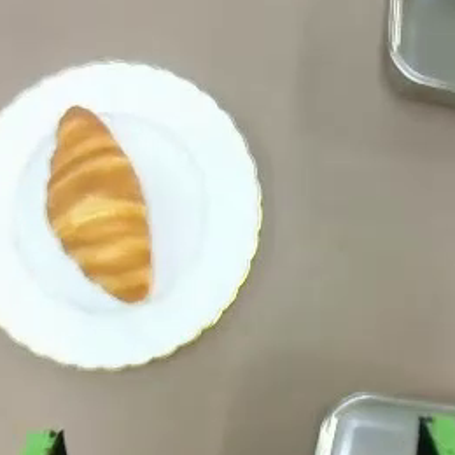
**Question:** Length of the croissant at pixel (93, 198) (metres)? Number only.
**Answer:** 0.133

**Question:** The croissant at pixel (93, 198) — how wide is it in reality (metres)? Number only.
**Answer:** 0.067

**Question:** Distance of the croissant at pixel (93, 198) from the lens (metres)? Number only.
**Answer:** 0.410

**Question:** How much distance separates the camera from the white plate at pixel (195, 165) (metres)? Number only.
**Answer:** 0.450

